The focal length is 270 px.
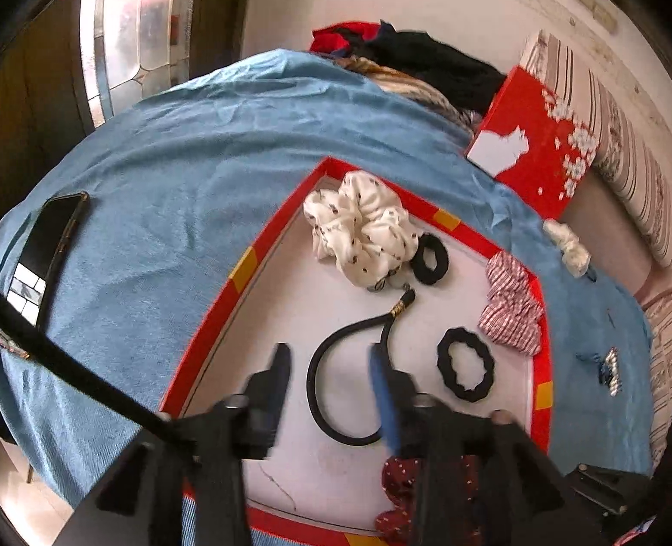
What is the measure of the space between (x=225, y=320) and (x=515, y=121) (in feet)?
1.713

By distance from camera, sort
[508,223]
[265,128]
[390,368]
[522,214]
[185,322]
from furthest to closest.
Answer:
[522,214] → [508,223] → [265,128] → [185,322] → [390,368]

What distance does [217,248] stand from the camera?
6.95 inches

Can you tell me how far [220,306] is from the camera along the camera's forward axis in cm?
13.4

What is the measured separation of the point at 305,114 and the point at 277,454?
0.394m

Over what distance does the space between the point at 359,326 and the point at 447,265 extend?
0.333 ft

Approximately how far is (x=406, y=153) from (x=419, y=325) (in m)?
0.255

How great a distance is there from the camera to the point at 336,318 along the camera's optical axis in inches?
6.62

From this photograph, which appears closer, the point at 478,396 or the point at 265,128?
the point at 478,396

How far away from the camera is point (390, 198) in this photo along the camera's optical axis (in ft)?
0.652

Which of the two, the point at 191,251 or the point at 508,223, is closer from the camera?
the point at 191,251

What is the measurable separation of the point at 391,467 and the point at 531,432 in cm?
14.2

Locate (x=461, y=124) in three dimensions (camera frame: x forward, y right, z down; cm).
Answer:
(45.5, 26.8, -31.9)

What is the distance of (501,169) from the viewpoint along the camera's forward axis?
1.268 ft

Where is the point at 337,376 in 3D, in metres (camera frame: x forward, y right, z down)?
(0.148, 0.001, 0.061)

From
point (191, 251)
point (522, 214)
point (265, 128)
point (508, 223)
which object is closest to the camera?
point (191, 251)

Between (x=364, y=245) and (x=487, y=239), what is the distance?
0.142 metres

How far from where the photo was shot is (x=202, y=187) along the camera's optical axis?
0.203 meters

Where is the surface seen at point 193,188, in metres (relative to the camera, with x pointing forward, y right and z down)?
(0.200, -0.125, -0.075)

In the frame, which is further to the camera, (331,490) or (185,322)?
(185,322)

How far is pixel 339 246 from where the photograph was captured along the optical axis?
156 millimetres

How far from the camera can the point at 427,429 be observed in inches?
2.47

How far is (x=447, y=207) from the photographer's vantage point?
28.2 cm
